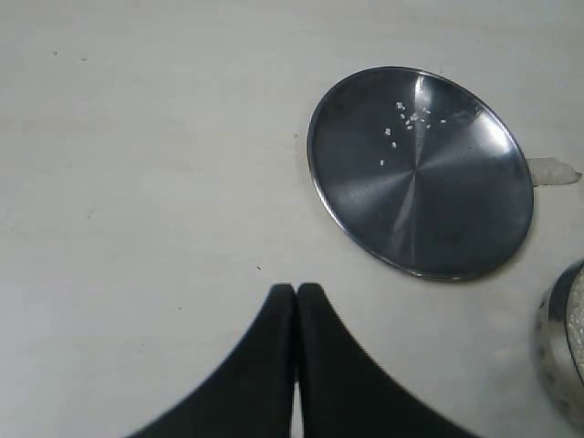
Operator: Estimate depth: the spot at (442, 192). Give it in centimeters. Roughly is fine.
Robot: approximately 38cm
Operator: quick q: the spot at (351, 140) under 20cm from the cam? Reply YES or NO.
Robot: NO
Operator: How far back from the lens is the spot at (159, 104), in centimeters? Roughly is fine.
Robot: approximately 36cm
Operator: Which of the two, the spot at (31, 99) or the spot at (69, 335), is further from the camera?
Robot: the spot at (31, 99)
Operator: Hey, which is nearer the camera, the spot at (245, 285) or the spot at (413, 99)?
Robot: the spot at (245, 285)
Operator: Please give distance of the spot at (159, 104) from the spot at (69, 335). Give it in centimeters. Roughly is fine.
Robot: approximately 18cm
